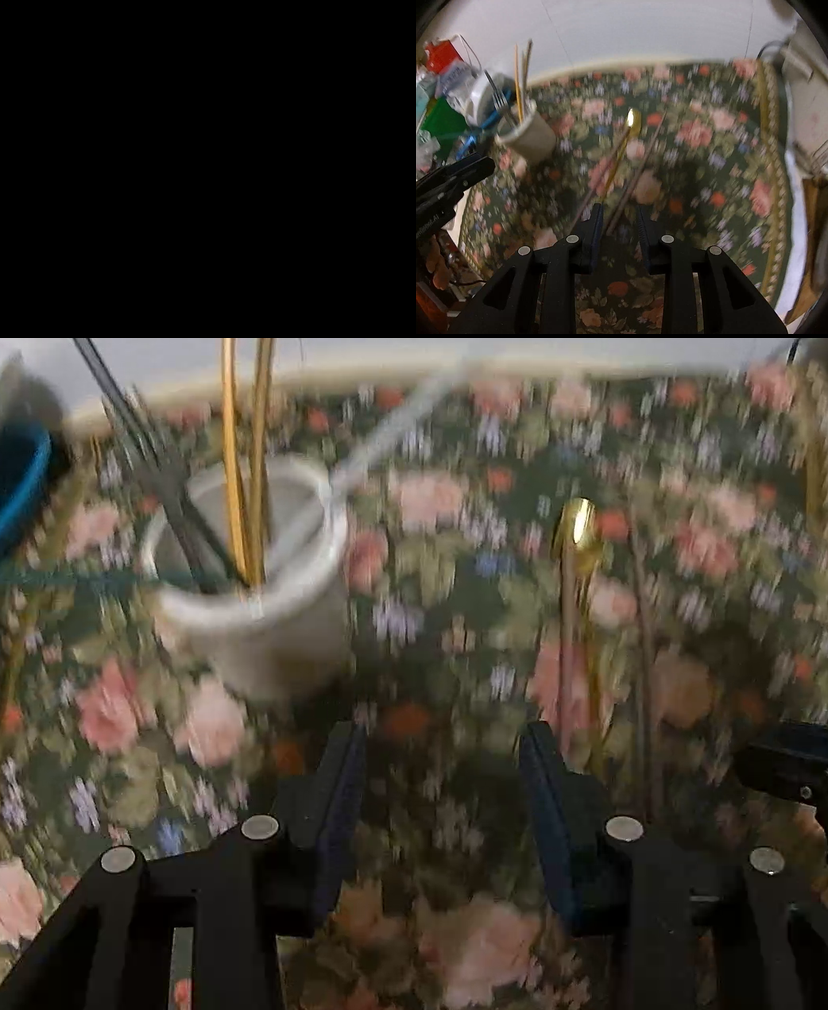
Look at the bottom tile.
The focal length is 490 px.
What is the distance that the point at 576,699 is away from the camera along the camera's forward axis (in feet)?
0.847

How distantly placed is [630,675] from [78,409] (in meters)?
0.496

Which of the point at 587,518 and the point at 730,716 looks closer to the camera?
the point at 730,716

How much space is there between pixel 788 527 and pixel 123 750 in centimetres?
53.3

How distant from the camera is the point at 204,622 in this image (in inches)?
6.73

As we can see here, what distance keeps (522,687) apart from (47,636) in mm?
314

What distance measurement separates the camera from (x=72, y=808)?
221 millimetres

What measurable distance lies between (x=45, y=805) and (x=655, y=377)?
0.558m

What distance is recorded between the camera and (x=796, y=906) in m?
0.054

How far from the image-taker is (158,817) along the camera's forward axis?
224 millimetres

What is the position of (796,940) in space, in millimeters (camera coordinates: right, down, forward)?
(59, 46, 51)

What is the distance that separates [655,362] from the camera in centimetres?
34.5

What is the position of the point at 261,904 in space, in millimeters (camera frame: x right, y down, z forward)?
(-24, 36, 67)

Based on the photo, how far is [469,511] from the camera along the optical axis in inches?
12.44

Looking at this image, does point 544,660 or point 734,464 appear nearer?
point 544,660

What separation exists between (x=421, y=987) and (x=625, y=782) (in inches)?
5.77

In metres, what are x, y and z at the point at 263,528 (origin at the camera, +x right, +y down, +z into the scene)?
(-0.071, -0.067, 0.215)

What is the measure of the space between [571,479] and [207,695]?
11.63 inches

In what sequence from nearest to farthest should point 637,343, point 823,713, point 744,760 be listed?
point 744,760 < point 823,713 < point 637,343

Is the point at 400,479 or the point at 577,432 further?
the point at 577,432

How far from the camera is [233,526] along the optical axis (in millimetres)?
212

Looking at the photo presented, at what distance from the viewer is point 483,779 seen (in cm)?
23.9

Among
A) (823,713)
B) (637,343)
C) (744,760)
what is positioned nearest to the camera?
(744,760)
